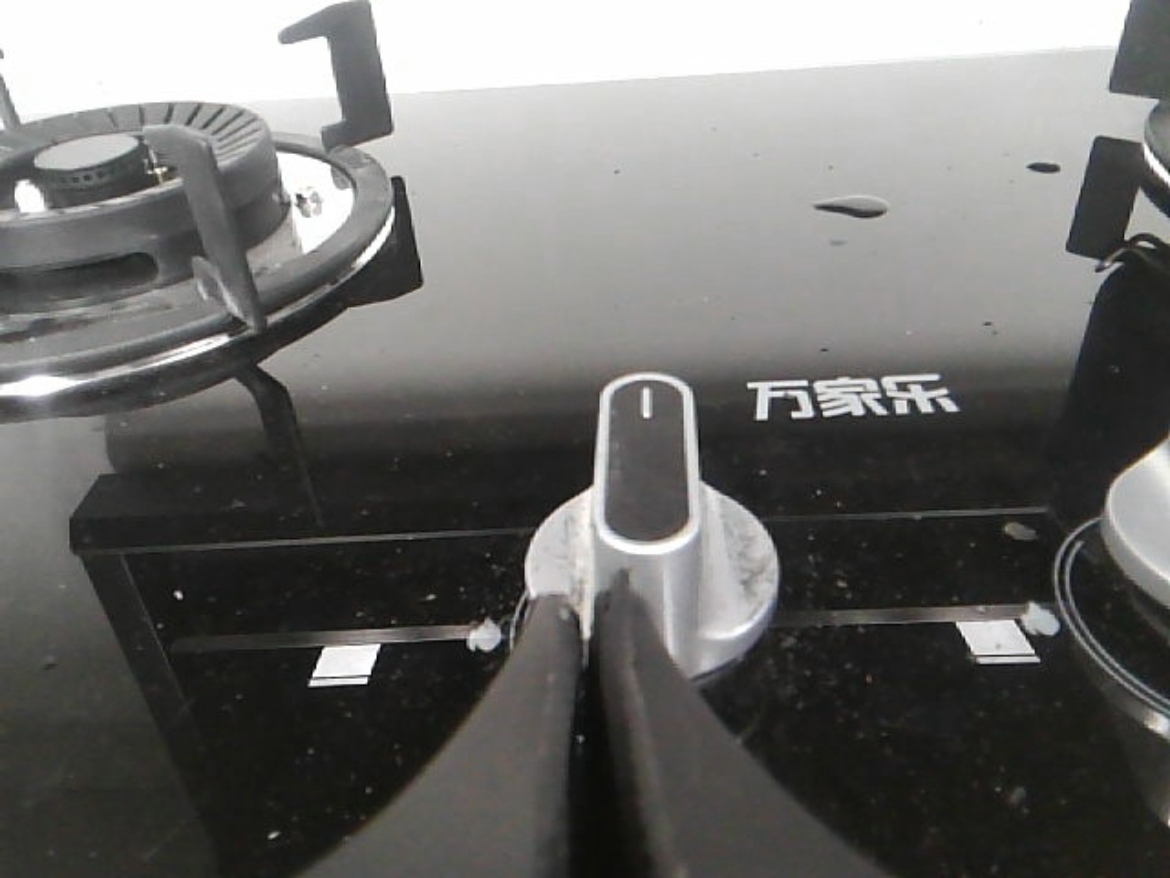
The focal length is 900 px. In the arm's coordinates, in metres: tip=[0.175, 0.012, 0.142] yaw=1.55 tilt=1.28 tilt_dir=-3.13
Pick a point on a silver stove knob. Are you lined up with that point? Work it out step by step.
Silver stove knob: pixel (649, 503)
Spot straight below the gripper: (595, 802)
Offset right in the image ≈ 0.010 m
Offset up in the image ≈ 0.021 m
Image right, in the arm's axes = (cos(yaw), sin(yaw)) = (cos(1.55), sin(1.55)) = (0.021, 1.000)
Image up, in the arm's axes = (-sin(yaw), cos(yaw)) = (-1.000, 0.021)
Move = offset right × image right + offset up × image up = 0.010 × (0.021, 1.000) + 0.021 × (-1.000, 0.021) = (-0.021, 0.010) m
New position = tip + move = (0.175, 0.012) + (-0.021, 0.010) = (0.154, 0.022) m
Distance to move = √((-0.021)² + 0.010²) = 0.023 m
Lined up (within 0.02 m)? 0.023 ≥ 0.02, so no
